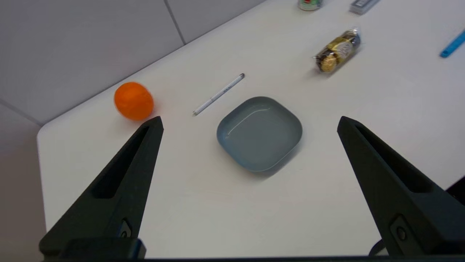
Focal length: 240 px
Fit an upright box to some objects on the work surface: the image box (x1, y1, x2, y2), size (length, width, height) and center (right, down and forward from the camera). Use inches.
1. gray square plate: [217, 97, 302, 172], [5.1, 5.0, 0.7], [1.9, 0.1, 16.8] in
2. gold wrapped chocolate pack: [314, 28, 360, 72], [4.5, 1.7, 1.4], [8.5, -6.0, 18.5] in

